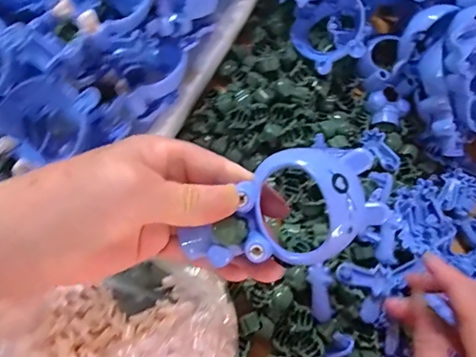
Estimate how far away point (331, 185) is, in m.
0.187
